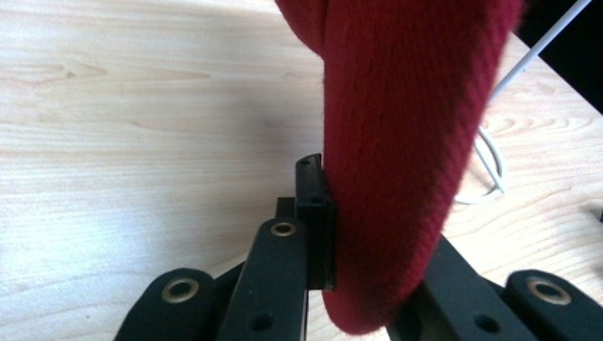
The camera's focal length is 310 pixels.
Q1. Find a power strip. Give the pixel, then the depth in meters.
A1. not in view

Q2. Can you see the red fabric?
A2. yep

